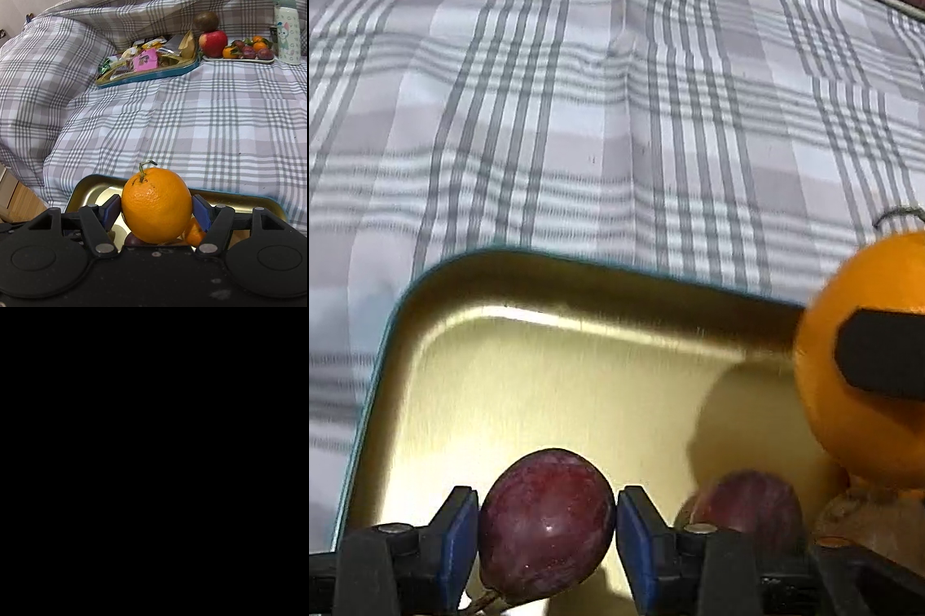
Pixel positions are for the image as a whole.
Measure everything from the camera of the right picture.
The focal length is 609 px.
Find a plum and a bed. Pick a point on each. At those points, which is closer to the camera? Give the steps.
Plum: at (547, 523), depth: about 13.7 cm
Bed: at (465, 114), depth: about 26.0 cm
Depths: 13.7 < 26.0
Answer: plum
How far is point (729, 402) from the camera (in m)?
0.224
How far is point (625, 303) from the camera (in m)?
0.218
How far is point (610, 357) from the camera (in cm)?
22.4
